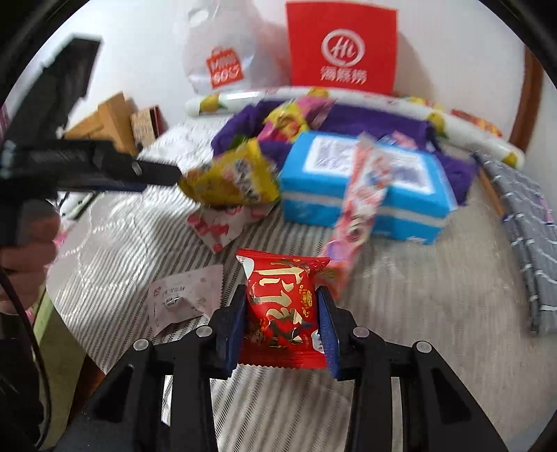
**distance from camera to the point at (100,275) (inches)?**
Around 7.2 in

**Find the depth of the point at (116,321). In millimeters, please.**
Around 151 mm

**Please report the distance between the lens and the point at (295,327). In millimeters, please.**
Around 98 mm

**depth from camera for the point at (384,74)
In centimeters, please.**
Around 31.2 cm

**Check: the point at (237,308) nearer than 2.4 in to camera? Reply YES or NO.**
NO

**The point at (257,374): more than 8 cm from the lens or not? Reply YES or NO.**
YES

